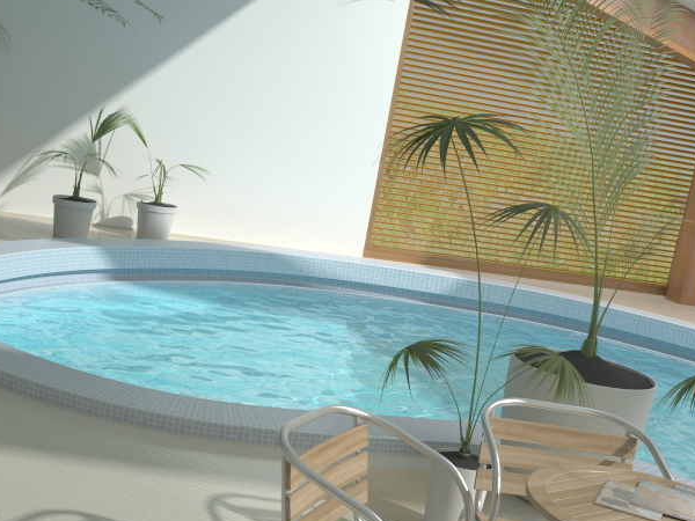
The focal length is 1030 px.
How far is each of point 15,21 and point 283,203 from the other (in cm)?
331

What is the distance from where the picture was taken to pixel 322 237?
11400 mm

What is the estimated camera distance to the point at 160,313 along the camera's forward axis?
27.3ft

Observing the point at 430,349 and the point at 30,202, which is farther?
the point at 30,202

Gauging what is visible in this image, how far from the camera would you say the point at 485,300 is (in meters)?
11.0

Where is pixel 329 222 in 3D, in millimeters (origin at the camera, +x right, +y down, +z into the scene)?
(-203, -414, 11389)

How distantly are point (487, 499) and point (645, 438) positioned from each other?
1273 millimetres

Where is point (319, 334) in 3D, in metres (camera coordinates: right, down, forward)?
(-0.24, 0.62, 8.63)

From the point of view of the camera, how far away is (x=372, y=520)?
2593mm

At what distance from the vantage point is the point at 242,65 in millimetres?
10754

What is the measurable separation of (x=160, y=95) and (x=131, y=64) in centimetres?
43

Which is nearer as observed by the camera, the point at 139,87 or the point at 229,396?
the point at 229,396

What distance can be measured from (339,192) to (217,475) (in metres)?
7.22

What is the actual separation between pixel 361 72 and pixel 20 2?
360cm

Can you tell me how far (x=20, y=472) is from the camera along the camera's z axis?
3982mm

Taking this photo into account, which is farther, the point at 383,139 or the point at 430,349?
the point at 383,139

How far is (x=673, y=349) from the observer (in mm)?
10613

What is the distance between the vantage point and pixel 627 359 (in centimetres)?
997

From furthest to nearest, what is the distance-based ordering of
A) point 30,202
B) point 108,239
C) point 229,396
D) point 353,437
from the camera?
1. point 30,202
2. point 108,239
3. point 229,396
4. point 353,437

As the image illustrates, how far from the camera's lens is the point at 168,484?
4.16m

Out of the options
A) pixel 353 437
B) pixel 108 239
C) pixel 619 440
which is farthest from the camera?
pixel 108 239

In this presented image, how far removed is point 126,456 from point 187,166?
245 inches

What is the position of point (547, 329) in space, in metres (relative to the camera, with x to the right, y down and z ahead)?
(2.07, 0.72, 10.80)
